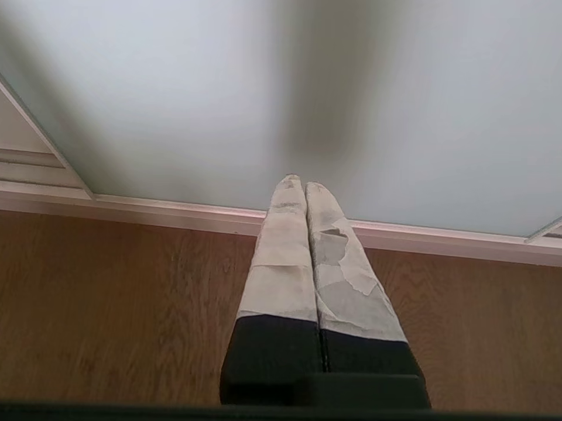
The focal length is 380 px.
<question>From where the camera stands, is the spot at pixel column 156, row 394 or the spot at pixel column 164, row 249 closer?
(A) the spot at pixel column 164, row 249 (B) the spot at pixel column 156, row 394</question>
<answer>B</answer>
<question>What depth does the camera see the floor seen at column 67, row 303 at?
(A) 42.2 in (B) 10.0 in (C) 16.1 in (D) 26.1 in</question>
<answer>D</answer>
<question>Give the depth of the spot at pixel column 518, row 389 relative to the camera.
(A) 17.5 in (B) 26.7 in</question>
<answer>B</answer>
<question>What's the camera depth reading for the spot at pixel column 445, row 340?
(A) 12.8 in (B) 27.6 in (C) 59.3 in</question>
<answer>B</answer>
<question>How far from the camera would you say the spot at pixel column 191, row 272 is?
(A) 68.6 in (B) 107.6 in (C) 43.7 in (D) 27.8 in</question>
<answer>D</answer>
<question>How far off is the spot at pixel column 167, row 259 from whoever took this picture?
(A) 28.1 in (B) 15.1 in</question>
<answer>A</answer>
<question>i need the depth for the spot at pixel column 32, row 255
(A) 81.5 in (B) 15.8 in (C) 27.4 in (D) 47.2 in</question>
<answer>C</answer>
